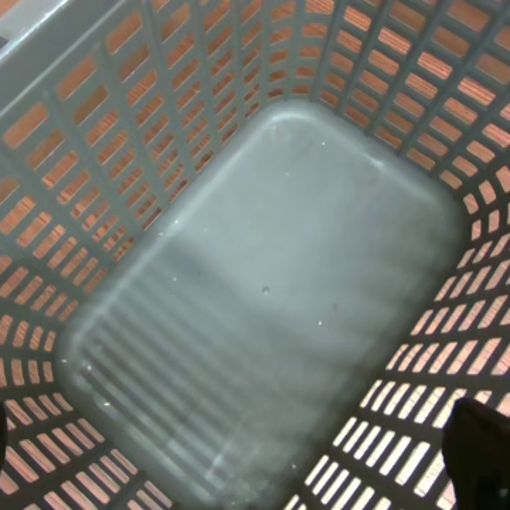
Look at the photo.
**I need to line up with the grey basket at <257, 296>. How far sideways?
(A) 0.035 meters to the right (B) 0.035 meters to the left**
A

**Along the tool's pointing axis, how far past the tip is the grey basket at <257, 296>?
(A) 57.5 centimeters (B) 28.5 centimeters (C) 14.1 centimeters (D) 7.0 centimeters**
B

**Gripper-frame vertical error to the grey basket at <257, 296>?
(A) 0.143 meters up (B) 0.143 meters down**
B

